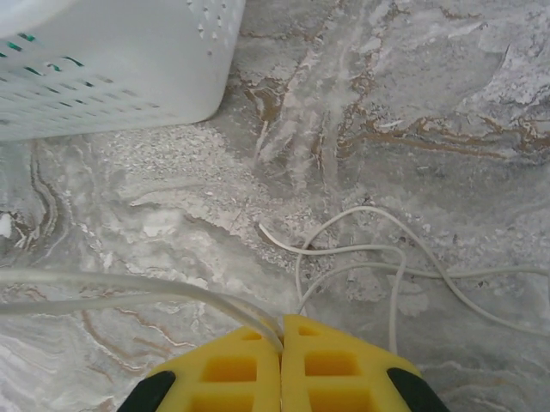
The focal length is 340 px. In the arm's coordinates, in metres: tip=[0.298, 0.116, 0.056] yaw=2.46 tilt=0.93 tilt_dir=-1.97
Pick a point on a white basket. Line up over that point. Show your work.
White basket: pixel (104, 64)
Spot straight below the gripper: (318, 340)
Offset right in the image ≈ -0.054 m
Offset up in the image ≈ 0.094 m
Image right, in the arm's axes = (cos(yaw), sin(yaw)) = (cos(2.46), sin(2.46)) = (-0.777, 0.630)
Image up, in the arm's axes = (-sin(yaw), cos(yaw)) = (-0.630, -0.777)
Move = offset right × image right + offset up × image up = -0.054 × (-0.777, 0.630) + 0.094 × (-0.630, -0.777) = (-0.017, -0.107) m
Goal = tip + move = (0.298, 0.116) + (-0.017, -0.107) = (0.281, 0.009) m
Length of the move = √((-0.017)² + (-0.107)²) = 0.108 m
Already lined up (within 0.02 m)? 0.108 ≥ 0.02, so no
